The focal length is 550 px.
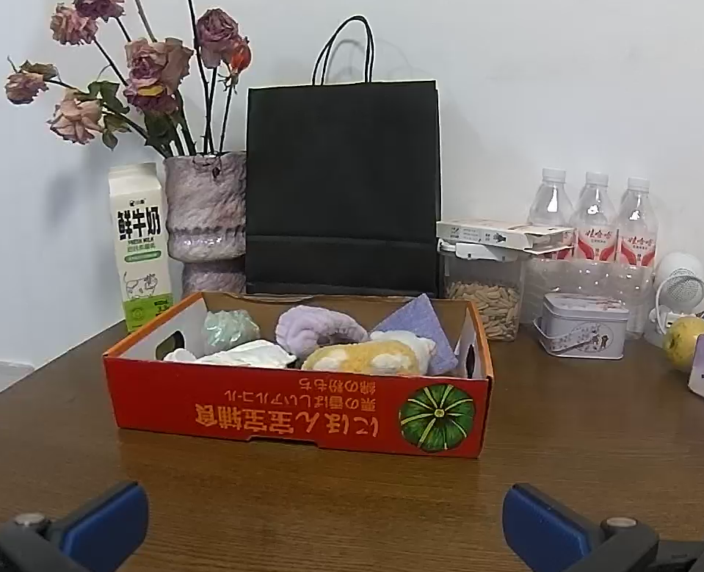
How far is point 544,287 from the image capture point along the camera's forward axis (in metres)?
0.70

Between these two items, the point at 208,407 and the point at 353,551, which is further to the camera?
the point at 208,407

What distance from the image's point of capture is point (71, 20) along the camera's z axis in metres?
0.60

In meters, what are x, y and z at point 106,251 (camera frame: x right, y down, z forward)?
(-0.432, -0.070, 0.899)

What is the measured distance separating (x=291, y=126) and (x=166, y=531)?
0.52 metres

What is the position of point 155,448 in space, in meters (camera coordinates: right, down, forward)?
(-0.166, 0.134, 0.424)

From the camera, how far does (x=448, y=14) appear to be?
698mm

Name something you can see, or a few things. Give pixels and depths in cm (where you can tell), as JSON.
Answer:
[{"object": "pear", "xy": [686, 341], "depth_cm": 55.5}, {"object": "yellow plush toy", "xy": [363, 359]}, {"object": "lilac fluffy band", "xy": [319, 327]}, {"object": "red cardboard box", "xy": [297, 409], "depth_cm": 42.0}, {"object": "tin", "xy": [583, 324], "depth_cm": 62.1}]

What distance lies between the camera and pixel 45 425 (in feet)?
1.49

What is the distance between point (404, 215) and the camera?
0.66 metres

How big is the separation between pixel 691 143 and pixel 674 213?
0.356ft

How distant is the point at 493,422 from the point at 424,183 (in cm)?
30.3

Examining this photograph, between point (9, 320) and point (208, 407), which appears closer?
point (208, 407)

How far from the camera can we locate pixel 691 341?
551mm

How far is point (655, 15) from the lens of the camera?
62.7 cm

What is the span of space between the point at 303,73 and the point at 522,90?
0.31 meters

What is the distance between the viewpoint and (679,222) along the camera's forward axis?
0.69m

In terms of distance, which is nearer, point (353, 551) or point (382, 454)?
point (353, 551)
